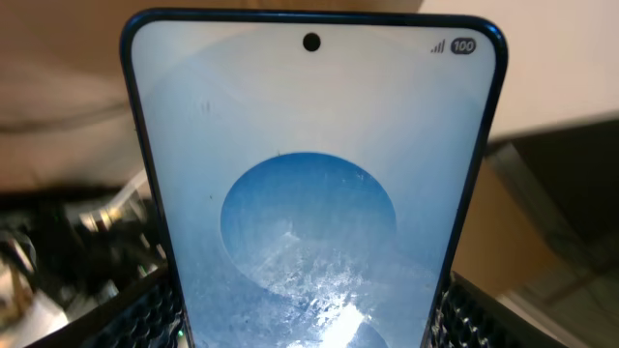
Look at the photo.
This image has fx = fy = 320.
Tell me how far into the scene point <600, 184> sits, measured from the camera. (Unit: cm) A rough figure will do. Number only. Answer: 74
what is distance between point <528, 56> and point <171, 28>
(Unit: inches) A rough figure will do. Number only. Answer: 25
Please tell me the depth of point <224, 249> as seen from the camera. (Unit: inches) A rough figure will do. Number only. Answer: 3
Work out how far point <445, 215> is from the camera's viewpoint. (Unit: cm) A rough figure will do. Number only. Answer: 8
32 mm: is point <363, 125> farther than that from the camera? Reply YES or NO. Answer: YES
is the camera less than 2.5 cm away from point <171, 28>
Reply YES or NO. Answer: NO
